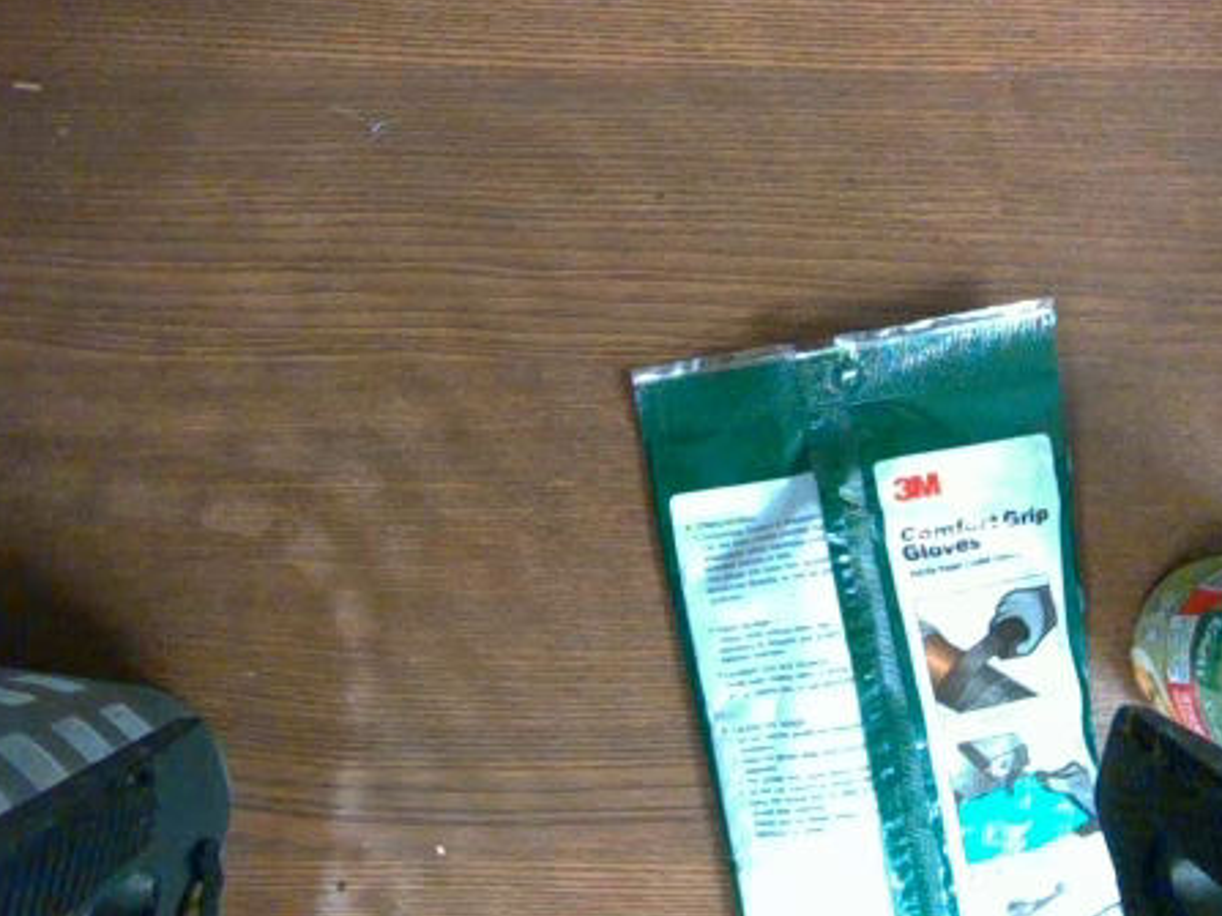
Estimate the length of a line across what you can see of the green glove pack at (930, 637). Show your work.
Real size ≈ 13.3 cm
Opposite edges: (691, 665), (1079, 620)
Apparent size = √((1079 - 691)² + (665 - 620)²) = 391 px
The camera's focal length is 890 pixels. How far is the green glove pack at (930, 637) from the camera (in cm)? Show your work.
Distance from the camera = focal length × real size / apparent size = 890 × 13.3 / 391 = 30.3 cm
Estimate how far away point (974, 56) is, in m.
0.319
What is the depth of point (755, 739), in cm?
29.7
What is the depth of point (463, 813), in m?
0.310
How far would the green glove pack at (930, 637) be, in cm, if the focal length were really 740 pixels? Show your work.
Distance from the camera = focal length × real size / apparent size = 740 × 13.3 / 391 = 25.2 cm
